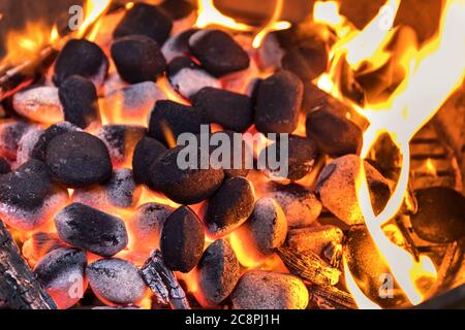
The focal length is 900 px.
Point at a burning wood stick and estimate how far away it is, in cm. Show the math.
Position in the image: (309, 266)
Endpoints: (278, 251), (338, 281)
Span in pixels = √((338 - 278)² + (281 - 251)²) = 67 px
Physical span ≈ 5.1 cm
Depth = focal length × physical span / span in pixels = 900 × 5.1 / 67 = 68.5 cm
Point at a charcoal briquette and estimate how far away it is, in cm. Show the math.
Position in the image: (183, 179)
Endpoints: (149, 170), (218, 187)
Span in pixels = √((218 - 149)² + (187 - 170)²) = 71 px
Physical span ≈ 5.3 cm
Depth = focal length × physical span / span in pixels = 900 × 5.3 / 71 = 67.2 cm
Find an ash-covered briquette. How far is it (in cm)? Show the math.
Position in the image: (270, 292)
Endpoints: (234, 291), (308, 293)
Span in pixels = √((308 - 234)² + (293 - 291)²) = 74 px
Physical span ≈ 5.5 cm
Depth = focal length × physical span / span in pixels = 900 × 5.5 / 74 = 66.9 cm
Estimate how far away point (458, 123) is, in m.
0.806
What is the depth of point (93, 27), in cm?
86.9
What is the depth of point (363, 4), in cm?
86.1
